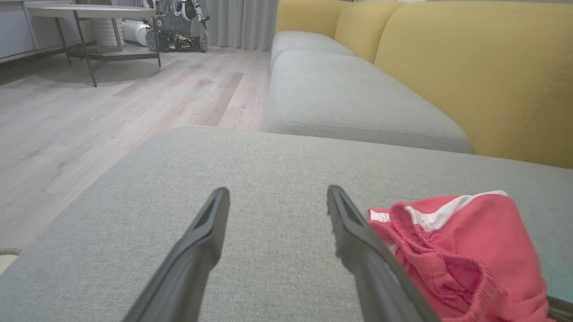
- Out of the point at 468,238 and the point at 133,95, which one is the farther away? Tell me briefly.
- The point at 133,95.
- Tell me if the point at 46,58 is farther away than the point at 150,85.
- yes
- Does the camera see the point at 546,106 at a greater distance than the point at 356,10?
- no
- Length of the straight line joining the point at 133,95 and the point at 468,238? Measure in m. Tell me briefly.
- Just about 1.83 meters.
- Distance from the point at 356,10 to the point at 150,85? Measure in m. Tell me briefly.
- Around 1.66 meters, point to point.
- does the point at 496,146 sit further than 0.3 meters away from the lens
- yes
